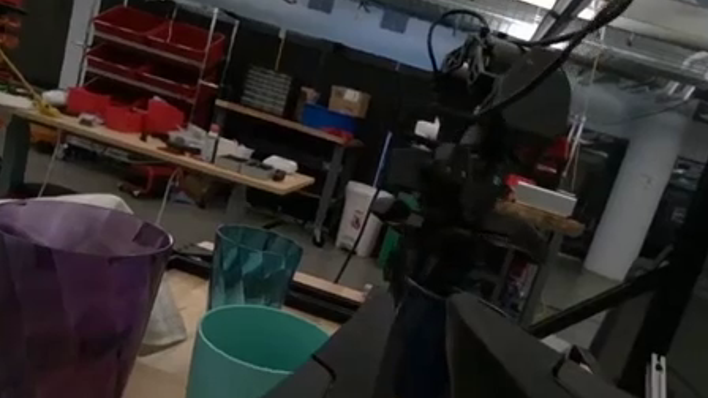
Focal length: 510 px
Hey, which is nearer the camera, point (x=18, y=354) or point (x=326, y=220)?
point (x=18, y=354)

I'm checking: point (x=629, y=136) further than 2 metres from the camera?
yes

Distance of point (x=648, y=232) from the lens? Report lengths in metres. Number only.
4.69

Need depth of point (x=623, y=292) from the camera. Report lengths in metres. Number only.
0.70

